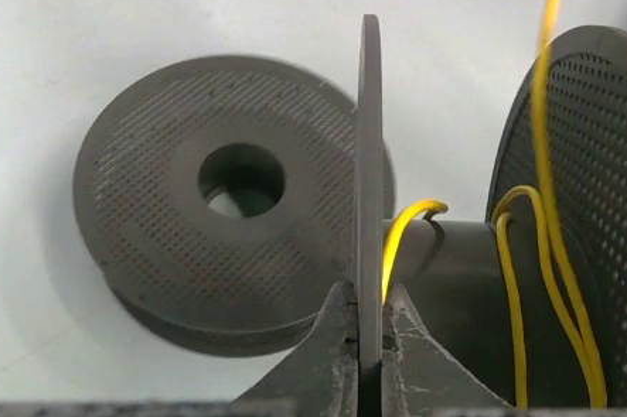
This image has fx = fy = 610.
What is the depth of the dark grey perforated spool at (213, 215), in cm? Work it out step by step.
Physical size ≈ 19.9 cm
Opposite edges: (212, 351), (215, 57)
Size in pixels = √((215 − 212)² + (351 − 57)²) = 294 px
Distance = focal length × physical size / size in pixels = 610 × 19.9 / 294 = 41.3 cm
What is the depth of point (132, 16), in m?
0.507
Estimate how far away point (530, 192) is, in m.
0.201
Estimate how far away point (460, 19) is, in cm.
57.9
